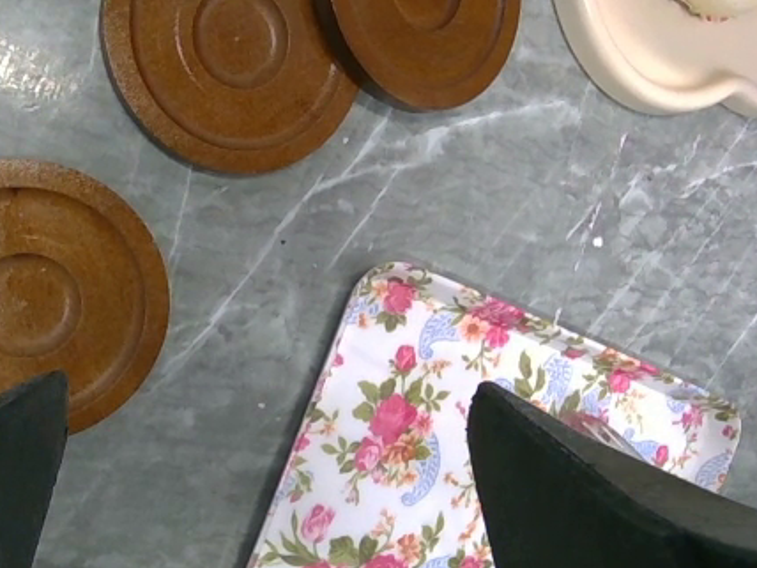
the brown saucer located at (x=15, y=291) forward offset from fingertips along the tool axis (mm):
90
lateral correction for the brown saucer located at (x=15, y=291):
left
